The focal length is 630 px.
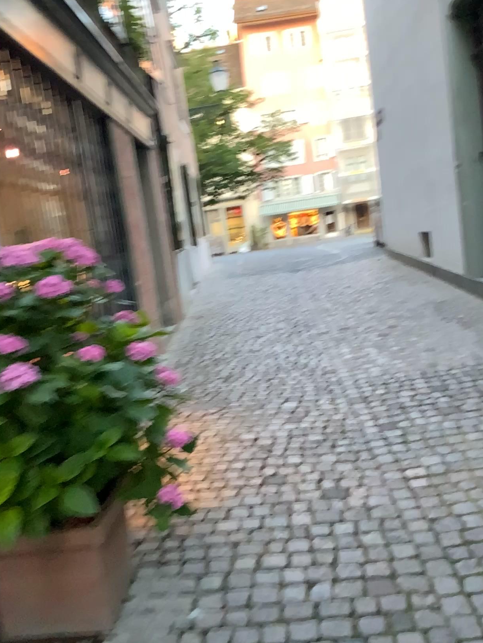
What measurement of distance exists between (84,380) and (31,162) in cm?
185

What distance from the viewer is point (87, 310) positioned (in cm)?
225

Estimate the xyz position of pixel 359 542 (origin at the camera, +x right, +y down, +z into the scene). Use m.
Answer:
(0.46, 0.86, 2.48)

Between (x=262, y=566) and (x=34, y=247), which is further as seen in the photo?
(x=262, y=566)

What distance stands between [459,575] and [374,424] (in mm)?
1497

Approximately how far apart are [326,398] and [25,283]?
8.70 ft

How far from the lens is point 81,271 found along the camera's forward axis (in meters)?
2.39

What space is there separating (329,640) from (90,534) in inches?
32.3

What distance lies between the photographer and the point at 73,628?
206 centimetres

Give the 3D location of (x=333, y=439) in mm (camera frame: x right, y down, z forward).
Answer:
(508, 658, 3529)

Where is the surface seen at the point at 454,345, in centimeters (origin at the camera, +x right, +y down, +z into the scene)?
(165, 18, 491)

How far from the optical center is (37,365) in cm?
187

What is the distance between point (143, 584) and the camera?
2374mm

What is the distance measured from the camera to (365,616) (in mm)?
2047

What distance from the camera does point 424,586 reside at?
215cm

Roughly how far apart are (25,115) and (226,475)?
218cm

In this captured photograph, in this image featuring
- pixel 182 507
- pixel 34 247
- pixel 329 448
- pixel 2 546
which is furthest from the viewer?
pixel 329 448

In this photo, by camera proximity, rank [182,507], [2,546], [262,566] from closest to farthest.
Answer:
[2,546] < [262,566] < [182,507]

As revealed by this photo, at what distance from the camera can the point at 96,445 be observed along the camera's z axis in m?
1.99

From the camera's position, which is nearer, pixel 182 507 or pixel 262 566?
pixel 262 566

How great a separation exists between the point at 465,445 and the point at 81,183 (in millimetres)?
3006

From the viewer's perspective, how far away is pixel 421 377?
431 cm

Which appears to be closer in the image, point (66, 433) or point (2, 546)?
point (2, 546)
